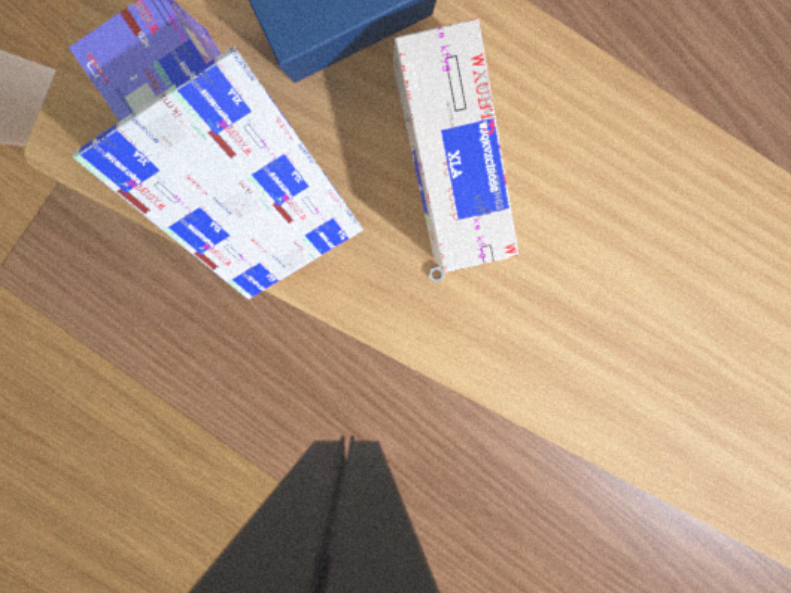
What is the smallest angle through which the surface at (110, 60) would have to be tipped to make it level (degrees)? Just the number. 0
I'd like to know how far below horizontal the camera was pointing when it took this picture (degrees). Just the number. 77
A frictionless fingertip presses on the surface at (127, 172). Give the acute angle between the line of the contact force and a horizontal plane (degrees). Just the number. 50
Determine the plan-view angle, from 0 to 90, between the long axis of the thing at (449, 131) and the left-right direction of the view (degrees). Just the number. 77
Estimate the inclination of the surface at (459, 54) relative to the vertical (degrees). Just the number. 90
